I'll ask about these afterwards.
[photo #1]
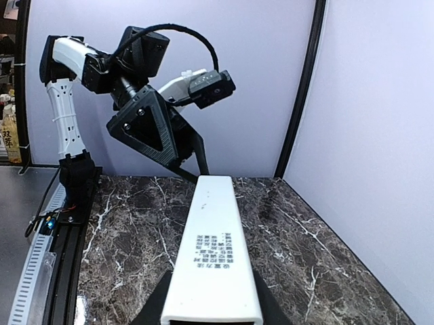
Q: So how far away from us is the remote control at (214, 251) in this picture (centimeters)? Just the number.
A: 8.5
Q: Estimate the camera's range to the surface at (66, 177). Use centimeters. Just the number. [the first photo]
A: 48.5
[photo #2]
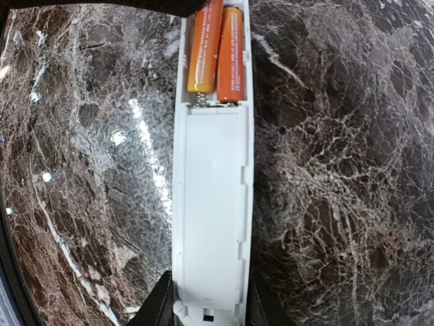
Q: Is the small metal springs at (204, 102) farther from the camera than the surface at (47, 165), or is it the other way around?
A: surface at (47, 165)
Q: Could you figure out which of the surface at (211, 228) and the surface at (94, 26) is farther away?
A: surface at (94, 26)
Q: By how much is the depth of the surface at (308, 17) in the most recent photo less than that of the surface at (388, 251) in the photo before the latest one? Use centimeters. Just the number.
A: 37.3
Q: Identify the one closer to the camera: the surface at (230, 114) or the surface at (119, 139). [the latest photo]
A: surface at (230, 114)
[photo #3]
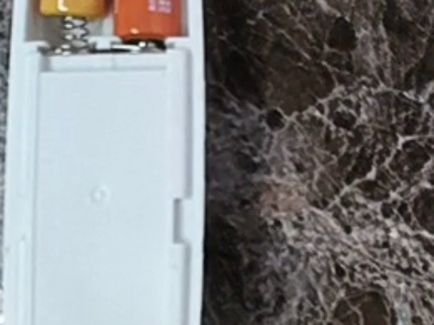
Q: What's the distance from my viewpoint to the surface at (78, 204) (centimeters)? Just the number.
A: 7.9
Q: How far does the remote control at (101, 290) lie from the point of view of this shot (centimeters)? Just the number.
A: 7.7
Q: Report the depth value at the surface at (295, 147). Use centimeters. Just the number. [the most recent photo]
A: 10.2
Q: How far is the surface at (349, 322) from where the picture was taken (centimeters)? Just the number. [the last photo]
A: 9.8
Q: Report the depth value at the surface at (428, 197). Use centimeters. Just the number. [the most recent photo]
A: 10.1
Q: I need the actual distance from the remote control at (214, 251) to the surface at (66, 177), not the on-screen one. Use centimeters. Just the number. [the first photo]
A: 52.9
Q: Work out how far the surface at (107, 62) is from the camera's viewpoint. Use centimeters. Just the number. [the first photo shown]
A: 30.4
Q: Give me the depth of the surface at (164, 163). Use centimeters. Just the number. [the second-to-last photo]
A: 11.0
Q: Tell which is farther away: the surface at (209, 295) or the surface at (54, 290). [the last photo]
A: surface at (209, 295)
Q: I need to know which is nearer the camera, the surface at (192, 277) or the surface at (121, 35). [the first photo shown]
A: surface at (192, 277)
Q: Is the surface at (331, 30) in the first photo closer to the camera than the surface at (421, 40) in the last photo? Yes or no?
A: no
